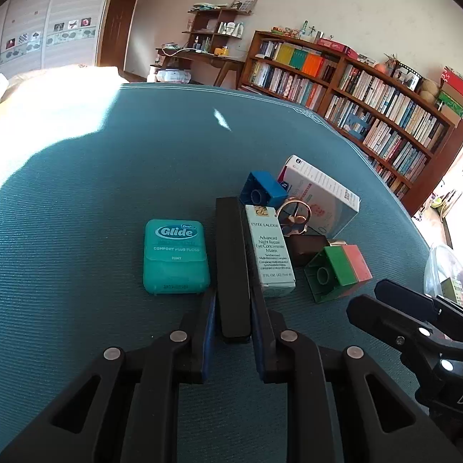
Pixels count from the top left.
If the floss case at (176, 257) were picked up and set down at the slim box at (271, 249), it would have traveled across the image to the right.
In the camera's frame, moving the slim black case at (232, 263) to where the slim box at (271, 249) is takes 1.0 in right, 0.3 in up and 0.6 in forward.
